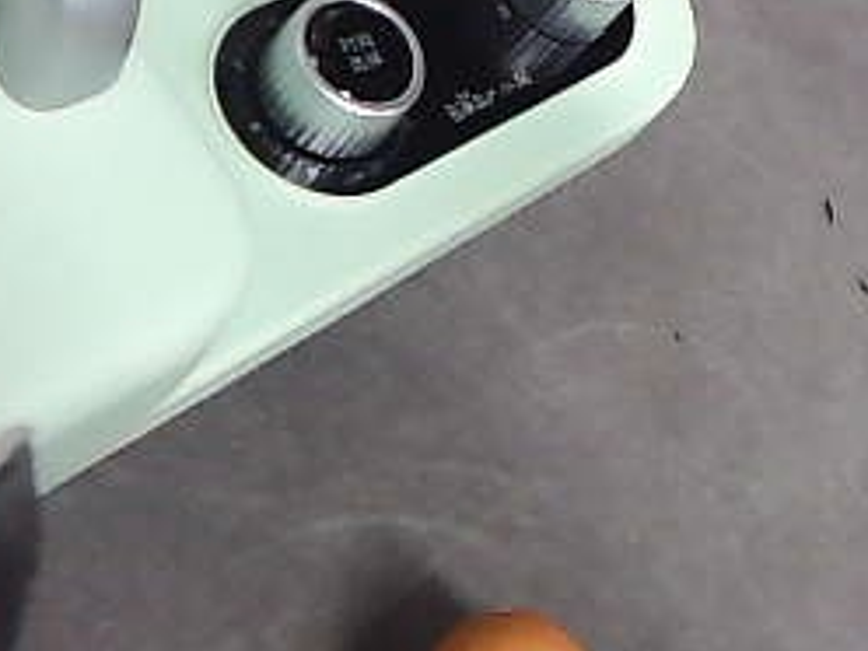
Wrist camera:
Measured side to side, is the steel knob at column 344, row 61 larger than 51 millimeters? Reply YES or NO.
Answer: NO
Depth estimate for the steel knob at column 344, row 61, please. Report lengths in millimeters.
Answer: 353
